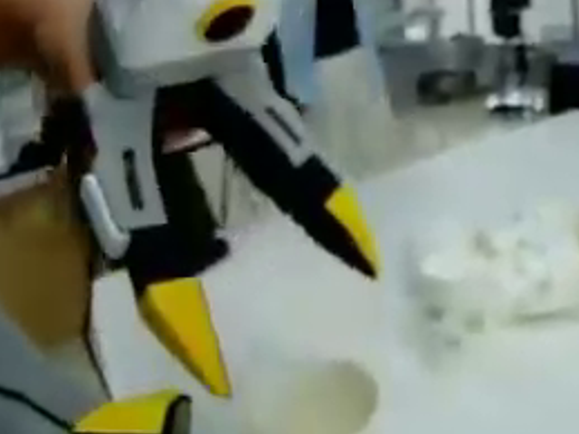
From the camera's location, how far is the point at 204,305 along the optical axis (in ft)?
0.58

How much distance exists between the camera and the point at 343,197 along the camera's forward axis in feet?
0.77

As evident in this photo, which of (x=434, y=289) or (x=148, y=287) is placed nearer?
(x=148, y=287)

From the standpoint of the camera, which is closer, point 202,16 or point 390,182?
point 202,16

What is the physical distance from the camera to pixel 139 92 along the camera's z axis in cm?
19.1

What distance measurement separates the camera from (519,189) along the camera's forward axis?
0.65 meters

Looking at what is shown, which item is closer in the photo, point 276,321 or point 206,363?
point 206,363

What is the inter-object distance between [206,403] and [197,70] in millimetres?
272

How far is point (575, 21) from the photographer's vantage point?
4173 millimetres

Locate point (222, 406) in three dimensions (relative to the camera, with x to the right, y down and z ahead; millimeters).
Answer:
(-62, 150, 363)

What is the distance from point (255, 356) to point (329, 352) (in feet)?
0.22

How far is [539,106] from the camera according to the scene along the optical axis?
4219 mm

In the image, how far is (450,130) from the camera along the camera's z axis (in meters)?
4.10

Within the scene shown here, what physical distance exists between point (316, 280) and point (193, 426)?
0.23m

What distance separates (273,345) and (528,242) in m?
0.25

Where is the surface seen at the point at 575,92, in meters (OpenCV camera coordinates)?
(2.558, -1.157, 3.638)

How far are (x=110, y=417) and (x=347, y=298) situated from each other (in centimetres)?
39.3

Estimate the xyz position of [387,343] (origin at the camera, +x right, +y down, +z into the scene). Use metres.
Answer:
(0.081, 0.110, 0.393)

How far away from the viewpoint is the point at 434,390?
1.062ft

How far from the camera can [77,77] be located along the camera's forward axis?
0.19 m

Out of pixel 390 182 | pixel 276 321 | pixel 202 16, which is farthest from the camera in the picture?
pixel 390 182

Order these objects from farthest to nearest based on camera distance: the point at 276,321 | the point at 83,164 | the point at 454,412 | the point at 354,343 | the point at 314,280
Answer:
the point at 314,280 → the point at 276,321 → the point at 354,343 → the point at 454,412 → the point at 83,164
